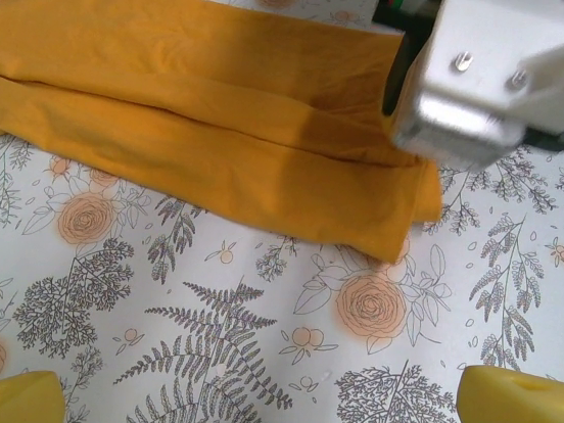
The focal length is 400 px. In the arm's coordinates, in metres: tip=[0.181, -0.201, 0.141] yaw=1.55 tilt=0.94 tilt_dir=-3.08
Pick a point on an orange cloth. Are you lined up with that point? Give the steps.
Orange cloth: at (240, 112)
Where the gripper would land if lowered vertically: (284, 420)
Gap right in the image ~ -0.021 m
Gap up in the image ~ 0.194 m
Image right, in the arm's axes = (cos(yaw), sin(yaw)) = (cos(1.55), sin(1.55)) = (0.021, 1.000)
Image up, in the arm's axes = (-sin(yaw), cos(yaw)) = (-1.000, 0.021)
Move = gap right * image right + gap up * image up = -0.021 * (0.021, 1.000) + 0.194 * (-1.000, 0.021) = (-0.194, -0.017) m
Target = tip + move = (0.181, -0.201) + (-0.194, -0.017) = (-0.013, -0.218) m
Length of the move = sqrt((-0.194)**2 + (-0.017)**2) = 0.195 m
Lined up (within 0.02 m)? 0.195 >= 0.02, so no
